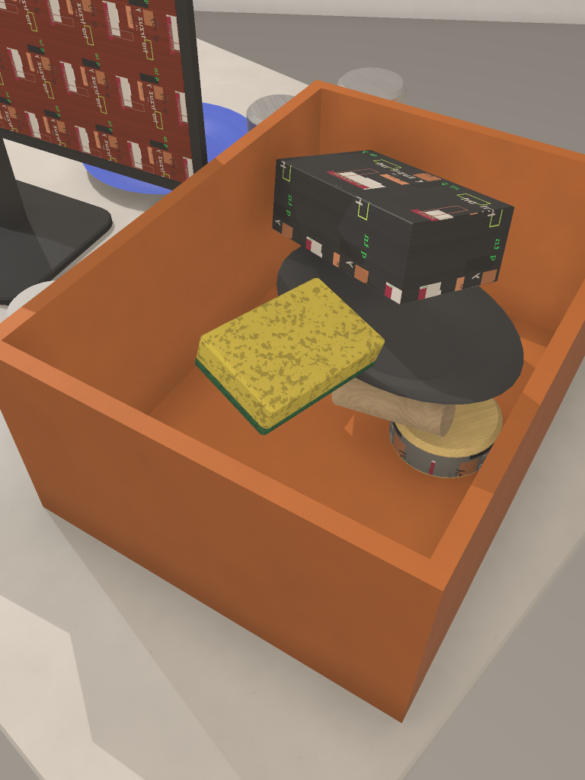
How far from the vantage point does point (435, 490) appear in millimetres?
571

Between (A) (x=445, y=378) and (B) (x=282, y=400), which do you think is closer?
(B) (x=282, y=400)

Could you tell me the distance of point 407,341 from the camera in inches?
23.53

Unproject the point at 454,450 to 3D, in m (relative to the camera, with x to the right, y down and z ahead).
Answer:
(0.120, 0.045, 0.554)

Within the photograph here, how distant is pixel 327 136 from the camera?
2.257 feet

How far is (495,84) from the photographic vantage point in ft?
8.487

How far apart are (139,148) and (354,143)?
0.641ft

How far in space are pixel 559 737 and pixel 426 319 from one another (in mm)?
830

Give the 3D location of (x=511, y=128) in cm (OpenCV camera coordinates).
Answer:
(69.8, -83.4, 238.1)

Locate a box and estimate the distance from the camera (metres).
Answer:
(391,223), 0.521 metres

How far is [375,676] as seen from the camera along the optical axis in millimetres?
434

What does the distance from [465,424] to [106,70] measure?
1.259 ft

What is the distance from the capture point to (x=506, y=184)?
0.623 meters

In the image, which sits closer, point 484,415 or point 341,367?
point 341,367

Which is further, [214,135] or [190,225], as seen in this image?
[214,135]

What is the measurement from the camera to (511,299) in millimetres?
694

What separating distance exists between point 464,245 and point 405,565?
28.3 cm

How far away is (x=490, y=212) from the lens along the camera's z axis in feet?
1.778

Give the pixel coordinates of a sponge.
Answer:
(288,354)
